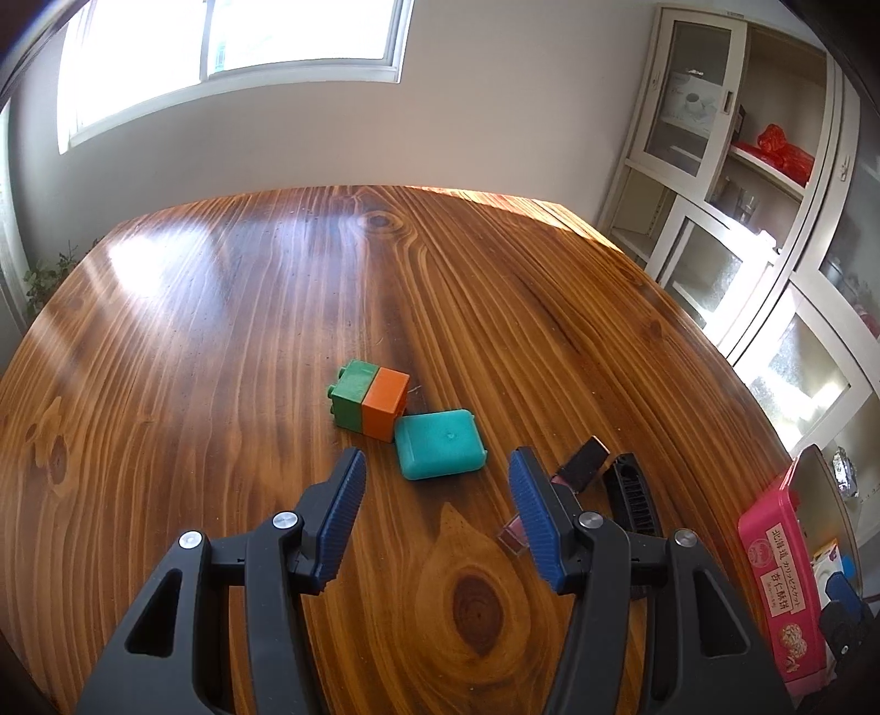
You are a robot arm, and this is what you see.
Question: the teal case, width
(in inches)
Answer: 1.9

Question: How far is the teal case from where the picture was taken (inches)?
Answer: 7.4

